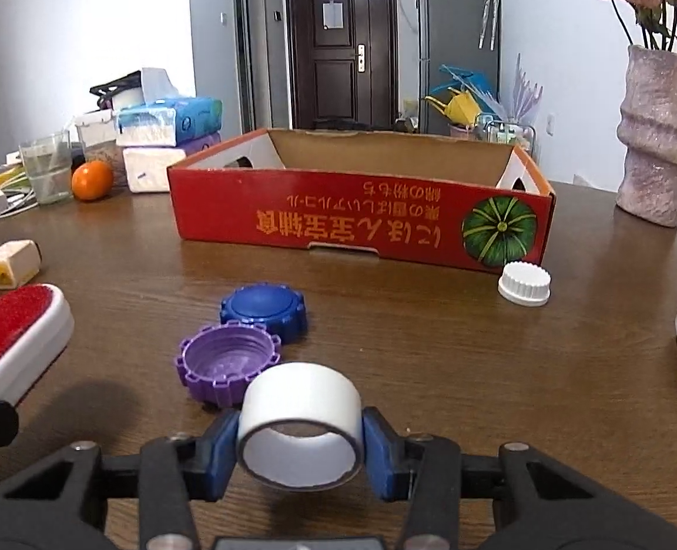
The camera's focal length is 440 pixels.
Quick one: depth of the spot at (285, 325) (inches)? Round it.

10

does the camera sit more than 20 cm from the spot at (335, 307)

yes

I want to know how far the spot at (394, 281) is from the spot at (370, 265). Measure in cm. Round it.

3

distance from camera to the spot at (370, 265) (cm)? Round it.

35

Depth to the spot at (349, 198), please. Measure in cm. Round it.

34

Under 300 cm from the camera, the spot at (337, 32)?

no

